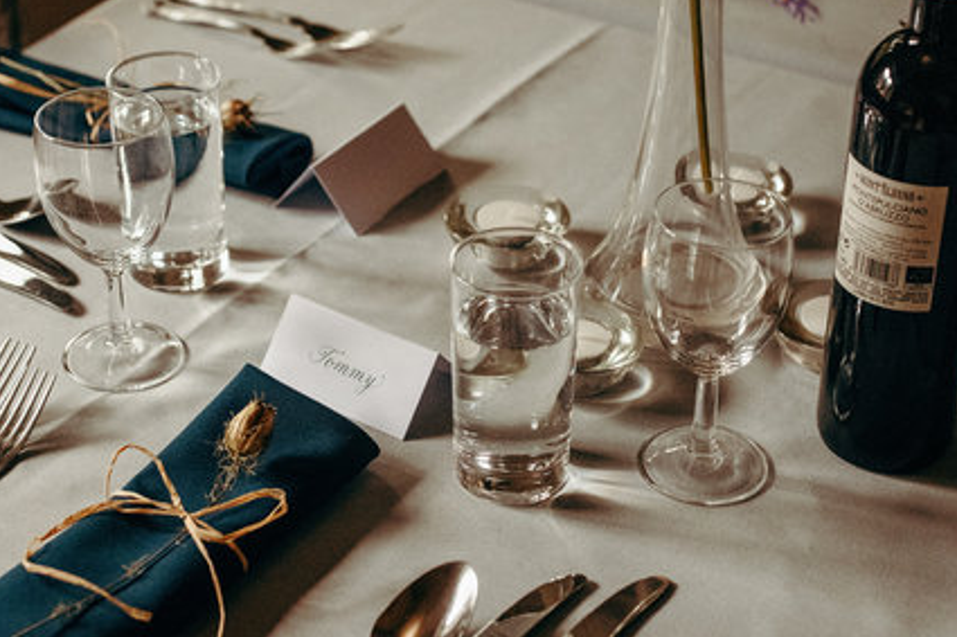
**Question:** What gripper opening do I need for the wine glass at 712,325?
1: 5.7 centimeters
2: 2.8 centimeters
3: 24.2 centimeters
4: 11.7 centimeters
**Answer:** 1: 5.7 centimeters

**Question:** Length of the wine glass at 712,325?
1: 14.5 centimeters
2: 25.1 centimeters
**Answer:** 1: 14.5 centimeters

